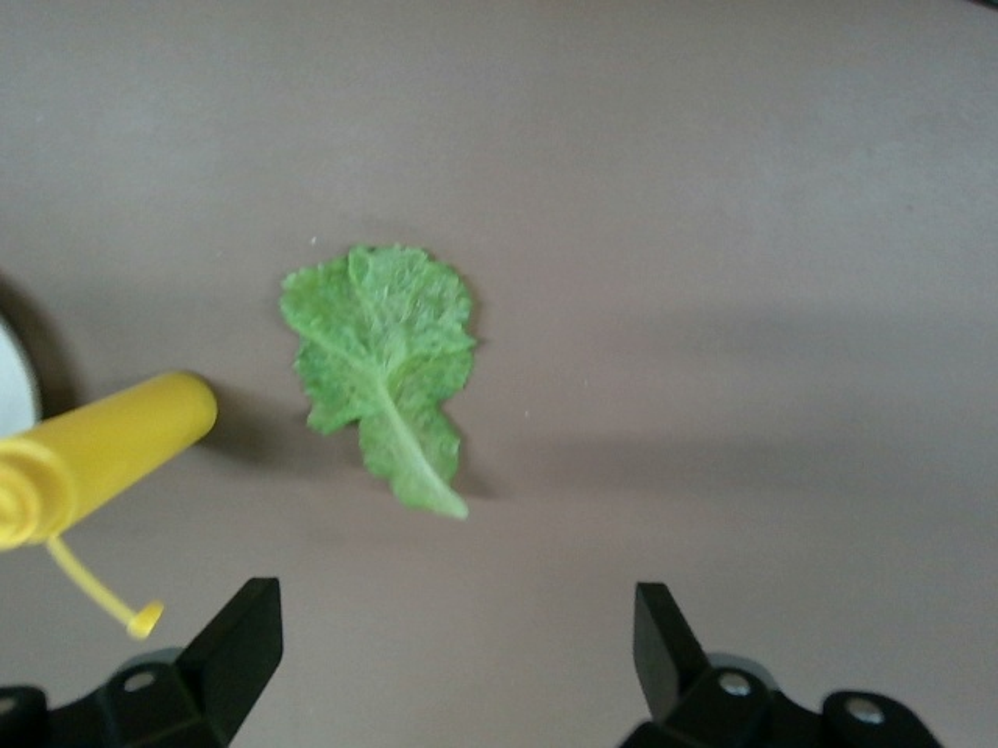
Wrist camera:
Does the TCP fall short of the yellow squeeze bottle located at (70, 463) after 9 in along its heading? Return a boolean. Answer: False
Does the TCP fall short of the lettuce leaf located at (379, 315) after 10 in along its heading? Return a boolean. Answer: False
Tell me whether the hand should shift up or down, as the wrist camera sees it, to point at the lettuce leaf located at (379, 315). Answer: up
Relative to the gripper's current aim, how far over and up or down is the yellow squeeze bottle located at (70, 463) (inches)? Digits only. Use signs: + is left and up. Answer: 7.0, 0.4
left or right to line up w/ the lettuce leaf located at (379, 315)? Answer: left
